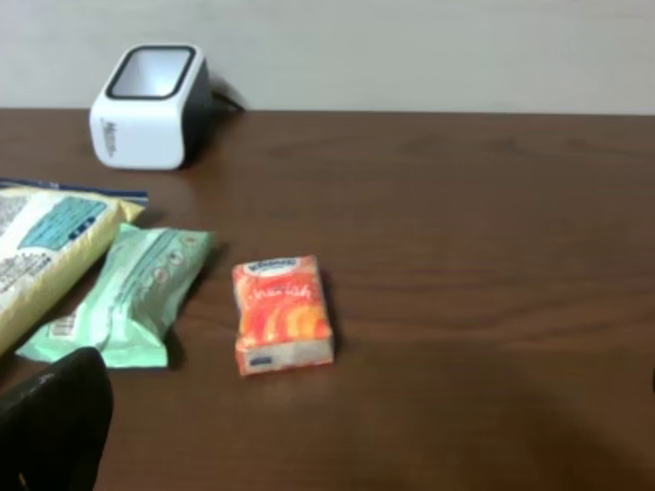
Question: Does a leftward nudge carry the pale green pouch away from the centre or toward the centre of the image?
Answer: away from the centre

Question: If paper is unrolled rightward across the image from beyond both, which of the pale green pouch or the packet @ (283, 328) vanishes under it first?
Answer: the pale green pouch

